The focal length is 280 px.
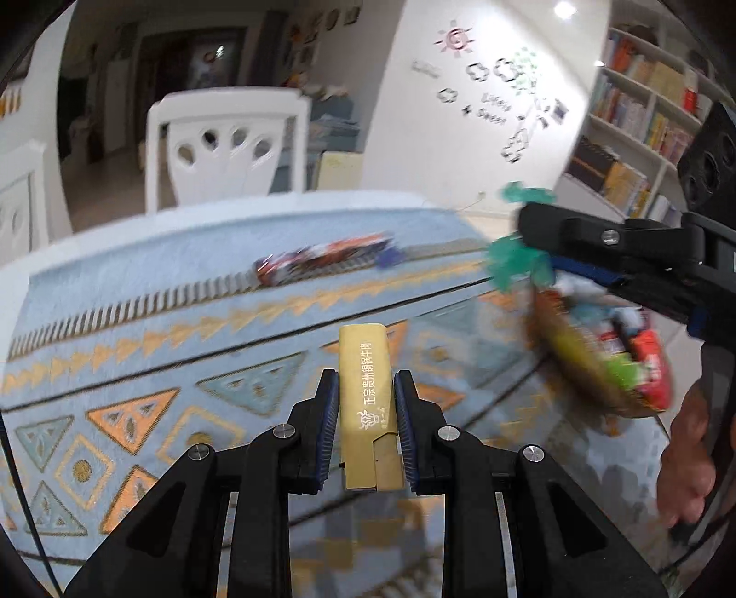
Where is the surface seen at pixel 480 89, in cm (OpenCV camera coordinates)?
(99.9, -187.8, 175.0)

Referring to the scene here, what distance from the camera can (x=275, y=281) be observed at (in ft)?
0.850

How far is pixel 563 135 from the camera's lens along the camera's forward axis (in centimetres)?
254.1

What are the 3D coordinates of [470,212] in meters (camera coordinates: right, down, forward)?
(1.156, -1.038, 2.825)

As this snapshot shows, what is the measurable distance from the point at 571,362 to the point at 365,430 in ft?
0.718

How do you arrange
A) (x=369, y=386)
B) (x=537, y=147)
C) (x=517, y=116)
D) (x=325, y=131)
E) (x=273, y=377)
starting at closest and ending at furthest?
(x=369, y=386) < (x=273, y=377) < (x=325, y=131) < (x=517, y=116) < (x=537, y=147)

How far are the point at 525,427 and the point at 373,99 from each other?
2101 mm

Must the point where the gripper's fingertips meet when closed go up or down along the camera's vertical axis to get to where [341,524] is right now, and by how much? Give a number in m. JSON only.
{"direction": "down", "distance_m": 0.092}

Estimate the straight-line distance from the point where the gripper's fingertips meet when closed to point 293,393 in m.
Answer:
0.079

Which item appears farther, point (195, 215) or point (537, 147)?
point (537, 147)

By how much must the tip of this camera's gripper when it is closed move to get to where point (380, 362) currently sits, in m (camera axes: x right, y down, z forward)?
(0.007, -0.010, -0.007)

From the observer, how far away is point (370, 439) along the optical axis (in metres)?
0.098

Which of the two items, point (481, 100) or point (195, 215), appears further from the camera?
point (481, 100)

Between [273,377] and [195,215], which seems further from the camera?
[195,215]

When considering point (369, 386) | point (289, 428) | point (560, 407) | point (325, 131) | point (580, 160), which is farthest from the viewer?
point (325, 131)

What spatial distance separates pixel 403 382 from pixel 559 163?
14.537 ft

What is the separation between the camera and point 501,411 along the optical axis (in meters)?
0.210

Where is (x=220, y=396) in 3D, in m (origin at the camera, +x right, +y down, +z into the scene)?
(-0.099, 0.061, 0.169)

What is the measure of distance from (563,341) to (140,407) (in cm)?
35.1

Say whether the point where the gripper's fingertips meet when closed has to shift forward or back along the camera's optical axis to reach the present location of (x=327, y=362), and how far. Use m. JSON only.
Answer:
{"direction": "forward", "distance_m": 0.082}

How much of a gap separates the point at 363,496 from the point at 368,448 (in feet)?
0.260

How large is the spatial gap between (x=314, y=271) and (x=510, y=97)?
9.709 feet

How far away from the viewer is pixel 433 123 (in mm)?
1871

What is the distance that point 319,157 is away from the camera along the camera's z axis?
178.0cm

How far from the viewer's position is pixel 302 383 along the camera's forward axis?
0.195 metres

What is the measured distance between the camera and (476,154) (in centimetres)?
228.0

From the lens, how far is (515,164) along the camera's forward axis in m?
2.601
